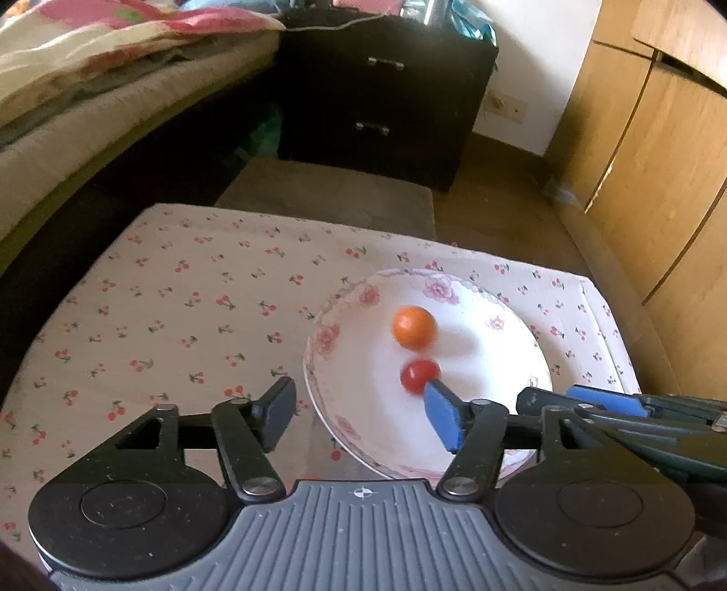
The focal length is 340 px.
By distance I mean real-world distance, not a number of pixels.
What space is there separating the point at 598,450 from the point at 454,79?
0.946 metres

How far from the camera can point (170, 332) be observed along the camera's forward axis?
0.241 meters

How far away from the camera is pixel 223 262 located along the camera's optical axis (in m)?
0.304

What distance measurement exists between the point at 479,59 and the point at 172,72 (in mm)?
743

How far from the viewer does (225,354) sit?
0.787ft

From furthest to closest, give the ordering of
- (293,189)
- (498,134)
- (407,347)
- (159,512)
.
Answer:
(498,134), (293,189), (407,347), (159,512)

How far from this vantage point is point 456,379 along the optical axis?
0.835 ft

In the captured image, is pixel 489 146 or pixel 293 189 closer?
pixel 293 189

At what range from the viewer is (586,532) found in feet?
0.130

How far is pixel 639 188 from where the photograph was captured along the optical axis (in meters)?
0.658

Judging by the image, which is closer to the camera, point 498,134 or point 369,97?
point 369,97

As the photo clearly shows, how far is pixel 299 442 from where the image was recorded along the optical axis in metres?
0.208

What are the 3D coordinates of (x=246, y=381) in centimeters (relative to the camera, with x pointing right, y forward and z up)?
(-8.3, 22.9, -5.3)

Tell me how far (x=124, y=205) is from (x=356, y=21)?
71.7 cm

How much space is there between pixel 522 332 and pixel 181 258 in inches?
12.57

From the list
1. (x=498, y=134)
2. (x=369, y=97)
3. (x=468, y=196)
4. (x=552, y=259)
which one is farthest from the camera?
(x=498, y=134)

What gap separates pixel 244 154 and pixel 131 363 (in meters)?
0.705

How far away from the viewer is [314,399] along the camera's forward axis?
19.5 cm

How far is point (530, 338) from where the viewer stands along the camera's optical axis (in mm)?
256

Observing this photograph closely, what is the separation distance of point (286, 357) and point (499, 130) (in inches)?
52.27

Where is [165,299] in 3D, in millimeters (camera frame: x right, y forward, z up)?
(-171, 260, 6)

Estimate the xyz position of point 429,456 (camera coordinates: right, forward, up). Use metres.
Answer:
(0.044, 0.207, -0.099)

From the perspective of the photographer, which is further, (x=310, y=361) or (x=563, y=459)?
(x=310, y=361)
